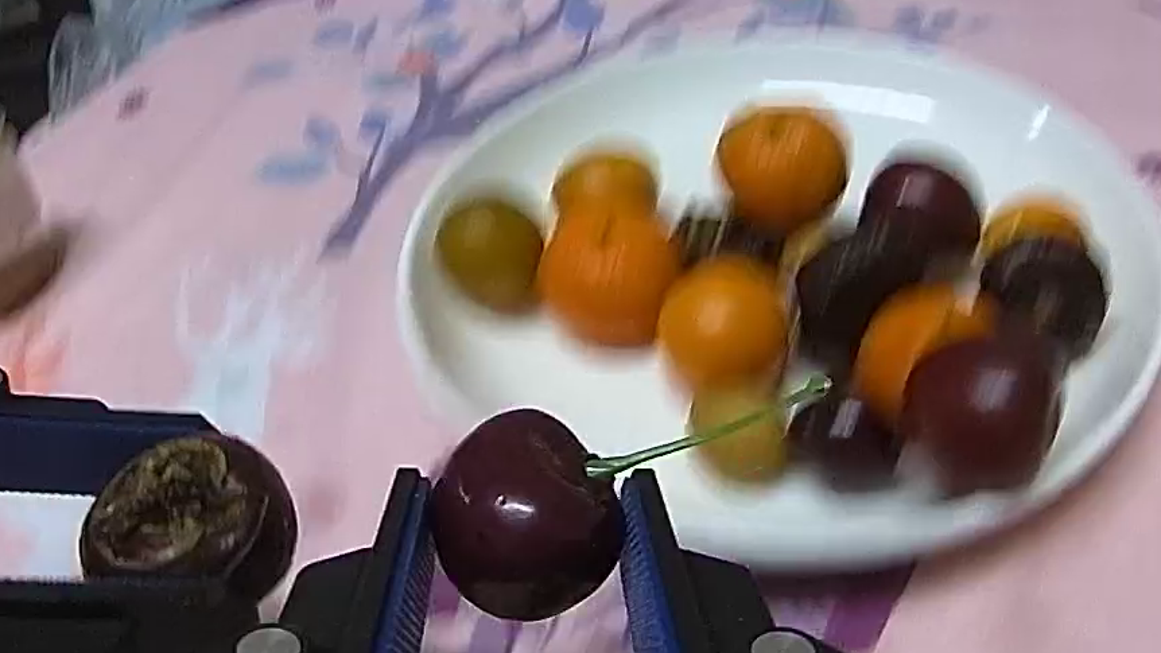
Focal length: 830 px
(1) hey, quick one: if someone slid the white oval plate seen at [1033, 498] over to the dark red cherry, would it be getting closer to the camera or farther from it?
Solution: closer
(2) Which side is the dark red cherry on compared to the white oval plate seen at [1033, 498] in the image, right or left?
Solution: left
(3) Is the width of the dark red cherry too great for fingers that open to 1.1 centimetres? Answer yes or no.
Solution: yes
